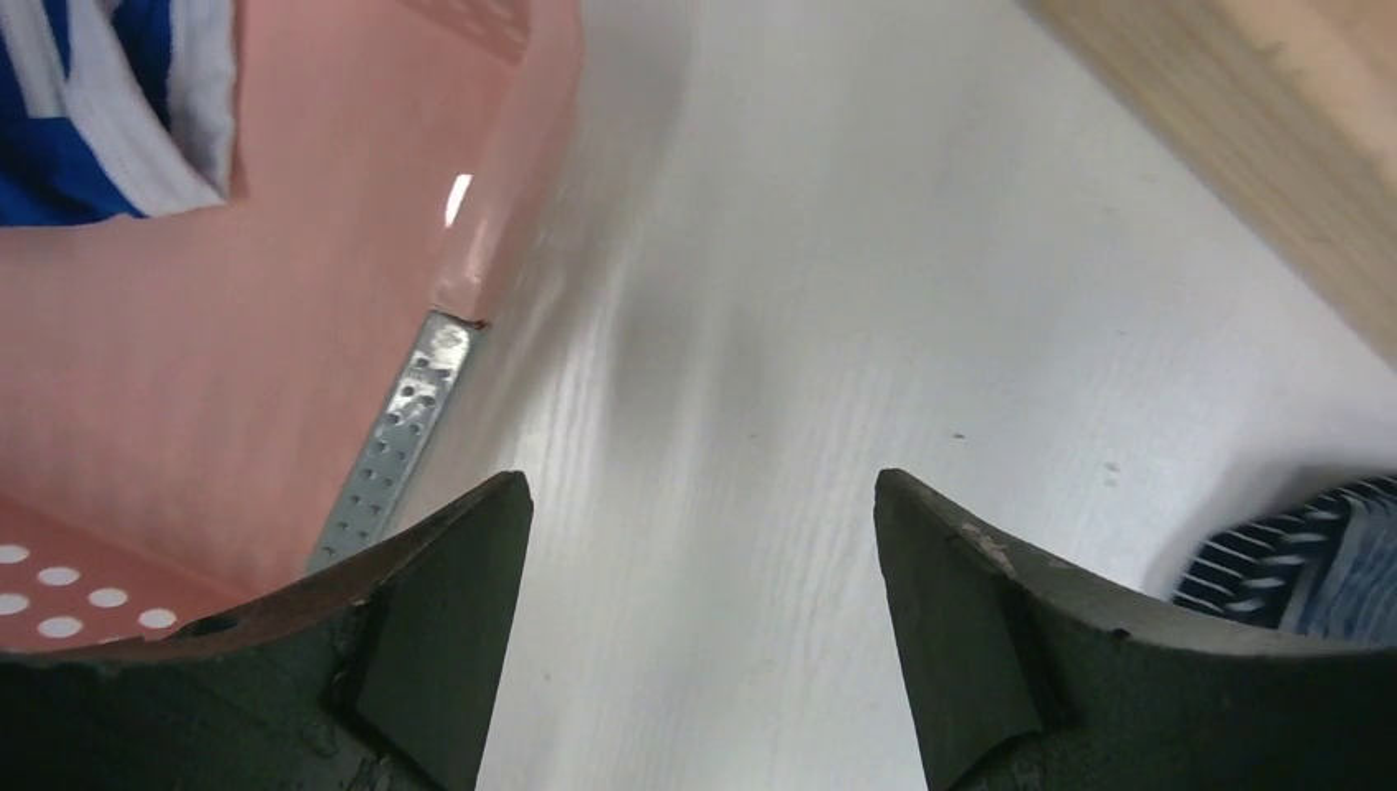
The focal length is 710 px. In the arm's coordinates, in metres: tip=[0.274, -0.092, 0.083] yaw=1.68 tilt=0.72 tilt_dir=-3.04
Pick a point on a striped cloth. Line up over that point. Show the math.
Striped cloth: pixel (1292, 572)
Spot straight below the gripper: (700, 418)
Offset right in the picture ≈ 0.185 m
Offset up in the picture ≈ -0.047 m
Picture right, in the arm's axes = (cos(yaw), sin(yaw)) = (cos(1.68), sin(1.68)) = (-0.109, 0.994)
Picture up, in the arm's axes = (-sin(yaw), cos(yaw)) = (-0.994, -0.109)
Move = offset right * picture right + offset up * picture up = 0.185 * (-0.109, 0.994) + (-0.047) * (-0.994, -0.109) = (0.027, 0.189) m
New position = tip + move = (0.274, -0.092) + (0.027, 0.189) = (0.301, 0.097) m
Distance to move = sqrt(0.027^2 + 0.189^2) = 0.191 m
Lined up to begin with (within 0.02 m)? 0.191 >= 0.02, so no
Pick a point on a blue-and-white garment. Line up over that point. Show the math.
Blue-and-white garment: pixel (119, 66)
Spot straight below the gripper: (700, 418)
Offset right in the picture ≈ -0.151 m
Offset up in the picture ≈ 0.099 m
Picture right, in the arm's axes = (cos(yaw), sin(yaw)) = (cos(1.68), sin(1.68)) = (-0.109, 0.994)
Picture up, in the arm's axes = (-sin(yaw), cos(yaw)) = (-0.994, -0.109)
Move = offset right * picture right + offset up * picture up = -0.151 * (-0.109, 0.994) + 0.099 * (-0.994, -0.109) = (-0.082, -0.161) m
New position = tip + move = (0.274, -0.092) + (-0.082, -0.161) = (0.192, -0.253) m
Distance to move = sqrt((-0.082)^2 + (-0.161)^2) = 0.181 m
Lined up to begin with (within 0.02 m)? 0.181 >= 0.02, so no
